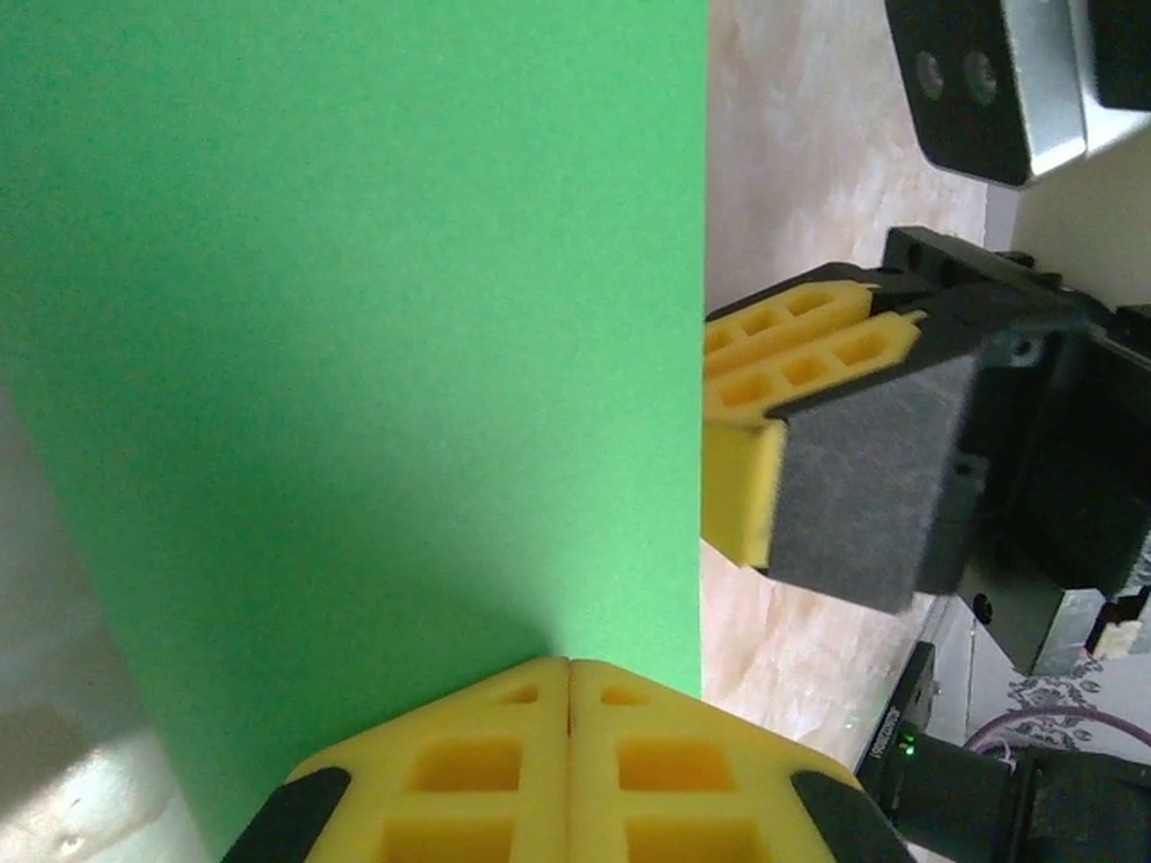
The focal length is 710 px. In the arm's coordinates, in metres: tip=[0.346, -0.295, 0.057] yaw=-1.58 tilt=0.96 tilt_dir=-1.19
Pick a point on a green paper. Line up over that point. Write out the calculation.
Green paper: pixel (353, 261)
Spot straight below the gripper: (374, 620)
Gap right in the picture ≈ -0.026 m
Gap up in the picture ≈ 0.055 m
Picture right, in the arm's axes = (cos(yaw), sin(yaw)) = (cos(-1.58), sin(-1.58)) = (-0.009, -1.000)
Picture up, in the arm's axes = (-sin(yaw), cos(yaw)) = (1.000, -0.009)
Move = gap right × picture right + gap up × picture up = -0.026 × (-0.009, -1.000) + 0.055 × (1.000, -0.009) = (0.055, 0.026) m
Target = tip + move = (0.346, -0.295) + (0.055, 0.026) = (0.401, -0.269) m
Distance to move = √(0.055² + 0.026²) = 0.061 m
Already lined up (within 0.02 m)? 0.061 ≥ 0.02, so no
